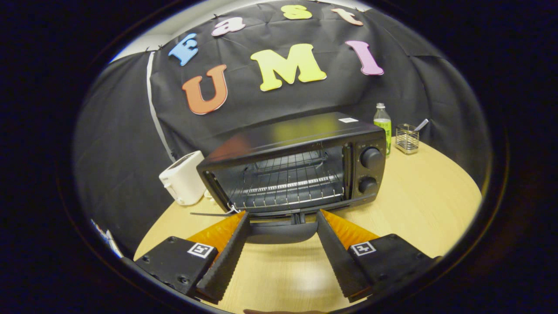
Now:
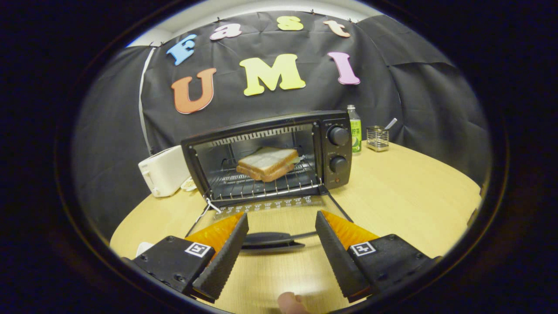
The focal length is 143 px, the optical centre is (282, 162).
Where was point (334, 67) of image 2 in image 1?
[355, 57]
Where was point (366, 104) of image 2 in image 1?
[392, 95]
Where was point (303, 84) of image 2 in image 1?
[324, 76]
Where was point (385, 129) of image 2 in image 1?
[415, 130]
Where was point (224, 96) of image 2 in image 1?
[239, 93]
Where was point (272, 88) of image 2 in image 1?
[290, 81]
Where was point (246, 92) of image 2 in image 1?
[262, 87]
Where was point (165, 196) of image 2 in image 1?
[190, 204]
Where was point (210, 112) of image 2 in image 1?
[227, 110]
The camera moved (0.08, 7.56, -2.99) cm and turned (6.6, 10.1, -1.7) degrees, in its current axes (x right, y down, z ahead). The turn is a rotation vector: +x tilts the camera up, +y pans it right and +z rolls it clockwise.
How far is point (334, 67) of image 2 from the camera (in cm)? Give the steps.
Same point in image 1: (355, 57)
Lens distortion: too large to triangulate
Estimated depth: about 66.0 cm
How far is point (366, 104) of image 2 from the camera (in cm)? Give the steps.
Same point in image 1: (392, 95)
Lens distortion: too large to triangulate
Estimated depth: about 74.5 cm
